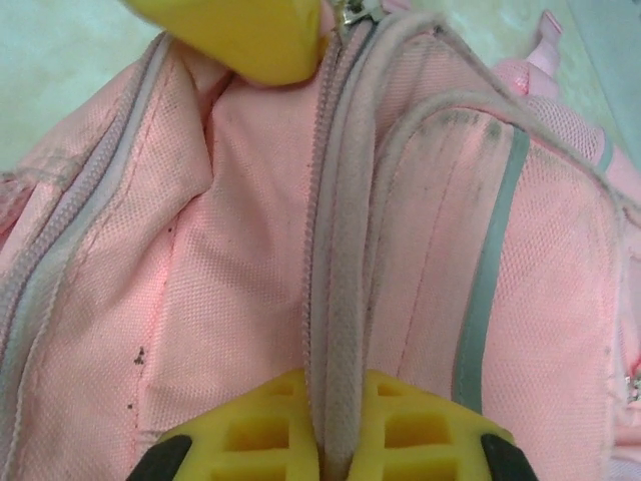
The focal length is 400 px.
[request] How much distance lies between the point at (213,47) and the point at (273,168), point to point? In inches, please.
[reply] Approximately 1.3 inches
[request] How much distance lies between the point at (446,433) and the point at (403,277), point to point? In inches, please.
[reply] Approximately 1.8 inches
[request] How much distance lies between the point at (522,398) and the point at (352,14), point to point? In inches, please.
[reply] Approximately 4.9 inches
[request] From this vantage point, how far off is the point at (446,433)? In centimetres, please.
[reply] Approximately 6.4 centimetres
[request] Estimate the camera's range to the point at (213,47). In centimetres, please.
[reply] Approximately 8.5 centimetres
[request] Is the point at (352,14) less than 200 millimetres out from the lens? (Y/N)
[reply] Y
